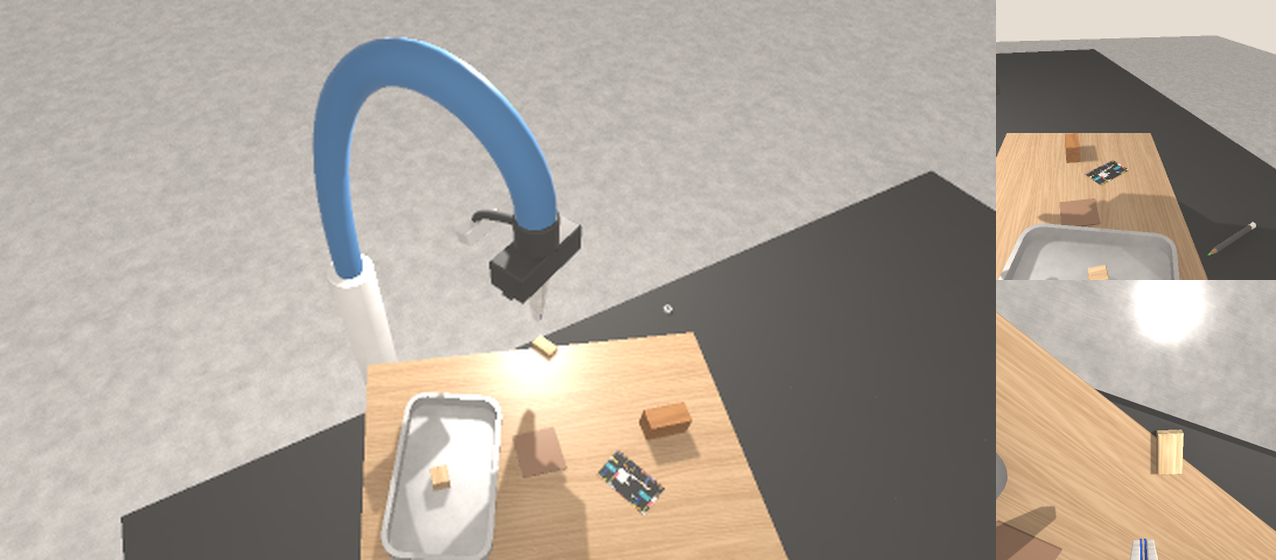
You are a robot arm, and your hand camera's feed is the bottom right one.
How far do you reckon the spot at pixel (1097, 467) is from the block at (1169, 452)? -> About 6.9 centimetres, straight-line.
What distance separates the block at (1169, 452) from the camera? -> 25.1 centimetres or so.
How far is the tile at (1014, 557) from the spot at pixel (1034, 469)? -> Close to 10.2 centimetres.
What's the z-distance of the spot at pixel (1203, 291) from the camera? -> Roughly 87.8 centimetres.
